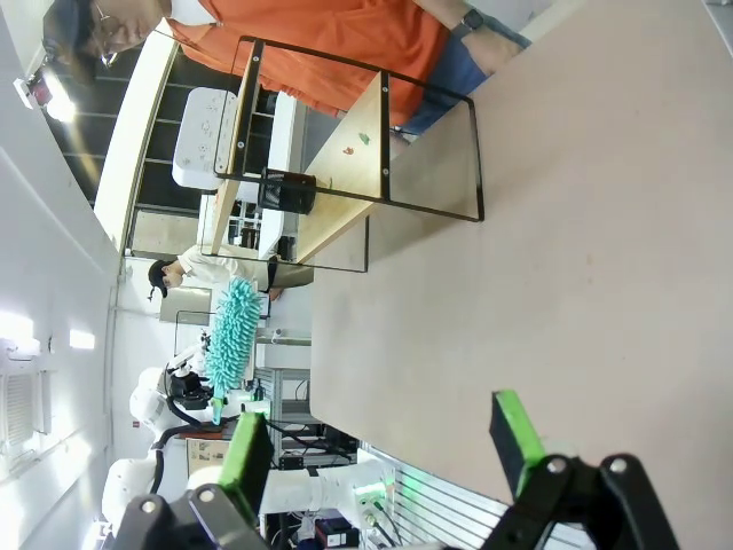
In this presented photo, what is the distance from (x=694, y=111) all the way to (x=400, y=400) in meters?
0.63

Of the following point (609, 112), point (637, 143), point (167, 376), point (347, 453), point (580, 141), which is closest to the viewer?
point (637, 143)

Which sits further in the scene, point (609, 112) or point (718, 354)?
point (609, 112)

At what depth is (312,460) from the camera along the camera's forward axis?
243.4 centimetres

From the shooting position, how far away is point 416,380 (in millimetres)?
677

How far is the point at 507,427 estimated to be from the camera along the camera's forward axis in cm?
11.3

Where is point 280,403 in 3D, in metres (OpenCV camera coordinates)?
(-0.517, 0.714, 2.323)

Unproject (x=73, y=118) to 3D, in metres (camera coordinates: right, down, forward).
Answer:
(-4.221, -2.364, 4.496)

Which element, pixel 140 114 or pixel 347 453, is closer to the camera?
pixel 347 453

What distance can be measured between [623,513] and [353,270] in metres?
0.90

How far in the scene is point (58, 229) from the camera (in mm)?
2980

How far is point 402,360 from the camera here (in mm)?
726

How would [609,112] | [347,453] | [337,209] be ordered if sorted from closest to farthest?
[609,112]
[337,209]
[347,453]

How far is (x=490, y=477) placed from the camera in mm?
479

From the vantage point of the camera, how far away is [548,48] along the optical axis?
0.44 m

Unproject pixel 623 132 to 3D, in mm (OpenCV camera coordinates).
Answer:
(261, -154, 342)

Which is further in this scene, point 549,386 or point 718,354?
point 549,386

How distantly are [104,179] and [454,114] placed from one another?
5.72m

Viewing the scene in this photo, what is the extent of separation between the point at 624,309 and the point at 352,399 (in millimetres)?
686

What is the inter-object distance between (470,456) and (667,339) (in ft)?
1.06

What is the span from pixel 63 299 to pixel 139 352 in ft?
7.66

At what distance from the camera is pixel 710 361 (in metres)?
0.25

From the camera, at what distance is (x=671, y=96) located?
0.931 ft
